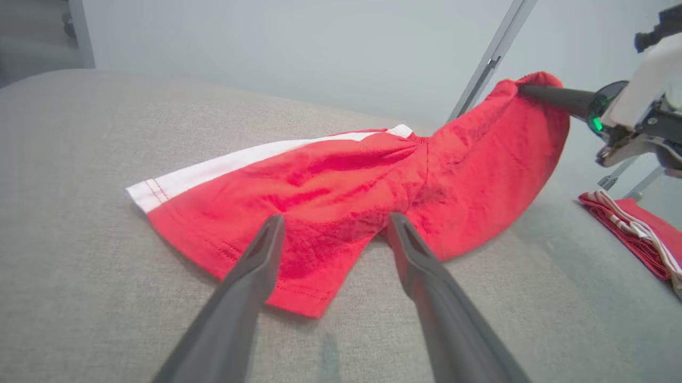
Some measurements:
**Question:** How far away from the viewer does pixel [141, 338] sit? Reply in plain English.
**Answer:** The range from the camera to pixel [141, 338] is 5.1 inches.

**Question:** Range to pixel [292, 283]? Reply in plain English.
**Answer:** The camera's distance to pixel [292, 283] comes out to 6.5 inches.

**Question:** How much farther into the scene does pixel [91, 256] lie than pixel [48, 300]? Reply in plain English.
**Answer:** The depth gap between pixel [48, 300] and the farther pixel [91, 256] is 0.8 inches.

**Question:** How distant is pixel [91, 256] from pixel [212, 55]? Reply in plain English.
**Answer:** The actual distance between pixel [212, 55] and pixel [91, 256] is close to 22.1 inches.

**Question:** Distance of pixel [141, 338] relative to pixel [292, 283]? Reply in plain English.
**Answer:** The actual distance between pixel [292, 283] and pixel [141, 338] is close to 3.2 inches.

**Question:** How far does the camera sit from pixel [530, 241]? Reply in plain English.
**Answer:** From the viewpoint of this photo, pixel [530, 241] is 10.9 inches away.

